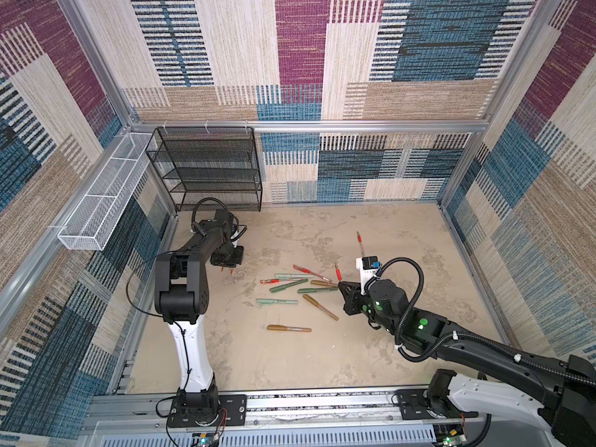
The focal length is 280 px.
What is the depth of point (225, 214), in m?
0.863
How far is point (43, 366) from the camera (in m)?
0.627
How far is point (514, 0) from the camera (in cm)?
72.0
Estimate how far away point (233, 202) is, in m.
1.240
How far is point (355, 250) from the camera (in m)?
1.076
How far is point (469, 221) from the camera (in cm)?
109.7
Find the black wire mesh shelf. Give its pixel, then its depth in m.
(203, 168), 1.111 m
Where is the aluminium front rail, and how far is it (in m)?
(105, 421), 0.739 m
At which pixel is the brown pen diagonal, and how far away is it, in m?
(317, 304), 0.928 m
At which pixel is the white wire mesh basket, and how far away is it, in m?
(91, 223), 0.720 m
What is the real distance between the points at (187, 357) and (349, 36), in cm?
89.8
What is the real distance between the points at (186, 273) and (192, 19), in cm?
65.3
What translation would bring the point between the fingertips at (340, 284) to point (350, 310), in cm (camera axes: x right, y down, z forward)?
1.0, 4.5, -10.0
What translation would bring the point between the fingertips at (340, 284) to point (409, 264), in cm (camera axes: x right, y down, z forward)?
13.8, -7.1, -14.1
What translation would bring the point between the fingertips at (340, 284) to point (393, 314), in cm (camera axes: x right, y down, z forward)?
8.2, 2.7, -19.9
